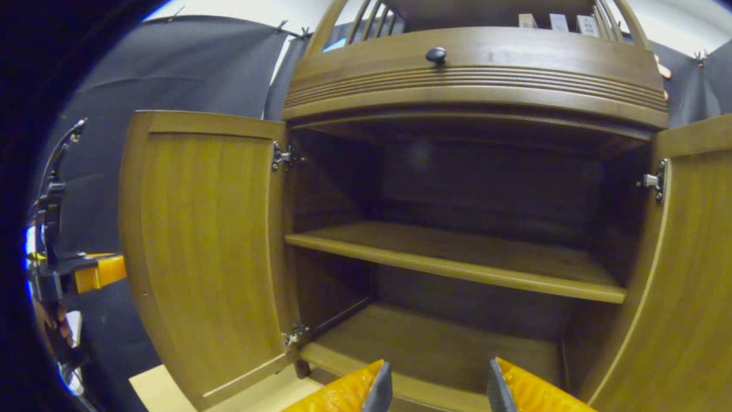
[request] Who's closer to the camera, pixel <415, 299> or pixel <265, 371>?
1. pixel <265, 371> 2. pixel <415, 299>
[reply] 1
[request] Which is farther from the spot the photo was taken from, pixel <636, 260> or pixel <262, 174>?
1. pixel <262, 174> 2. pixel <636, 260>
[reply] 1
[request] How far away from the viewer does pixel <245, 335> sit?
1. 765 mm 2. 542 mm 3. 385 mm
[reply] 3
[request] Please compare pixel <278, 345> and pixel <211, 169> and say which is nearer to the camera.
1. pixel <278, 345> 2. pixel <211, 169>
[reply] 2
